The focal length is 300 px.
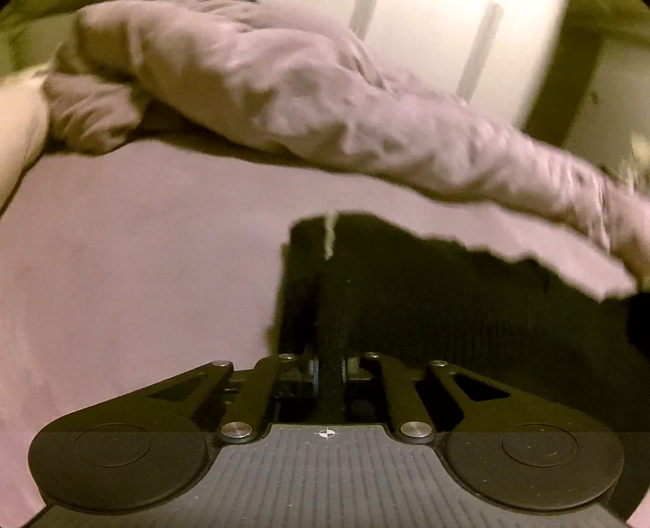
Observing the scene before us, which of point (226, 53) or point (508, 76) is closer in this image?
point (226, 53)

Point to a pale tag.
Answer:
[330, 240]

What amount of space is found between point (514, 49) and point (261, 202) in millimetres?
2216

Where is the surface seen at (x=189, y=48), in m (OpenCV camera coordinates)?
(-0.187, -0.305, 0.306)

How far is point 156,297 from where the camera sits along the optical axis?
20.0 centimetres

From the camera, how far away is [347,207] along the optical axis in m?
0.363

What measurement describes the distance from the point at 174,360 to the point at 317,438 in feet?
0.478

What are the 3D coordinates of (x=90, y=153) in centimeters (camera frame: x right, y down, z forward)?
(-35.3, -17.4, 33.0)

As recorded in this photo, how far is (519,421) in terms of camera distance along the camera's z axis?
0.056 meters

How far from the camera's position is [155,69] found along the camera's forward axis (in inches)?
12.53

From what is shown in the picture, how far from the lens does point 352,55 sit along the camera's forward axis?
605 mm

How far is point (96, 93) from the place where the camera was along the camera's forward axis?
0.296 meters

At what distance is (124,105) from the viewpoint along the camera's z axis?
33.1 cm

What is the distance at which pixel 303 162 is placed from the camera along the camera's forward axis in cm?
43.1

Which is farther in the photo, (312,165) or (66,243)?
(312,165)

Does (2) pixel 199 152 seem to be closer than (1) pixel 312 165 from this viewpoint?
Yes

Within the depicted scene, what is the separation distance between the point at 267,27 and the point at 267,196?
473 mm

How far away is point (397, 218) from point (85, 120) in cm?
47.2
